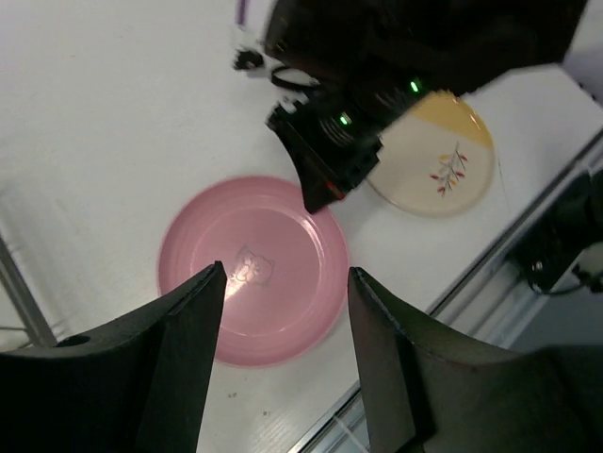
Query: i need the depth for pixel (228, 276)
(in centimeters) Reply in plain English.
Result: Approximately 41.2 centimetres.
Query: i need the depth for pixel (588, 127)
(in centimeters) Reply in plain English.
Result: Approximately 58.0 centimetres.
Query: i need the depth for pixel (40, 172)
(in centimeters) Reply in plain English.
Result: Approximately 43.4 centimetres.
Query: i need the depth for pixel (46, 249)
(in centimeters) Reply in plain English.
Result: Approximately 41.1 centimetres.
Query: i need the depth for pixel (353, 206)
(in centimeters) Reply in plain English.
Result: Approximately 48.2 centimetres.
Query: i need the depth for pixel (400, 220)
(in centimeters) Reply in plain English.
Result: Approximately 48.6 centimetres.
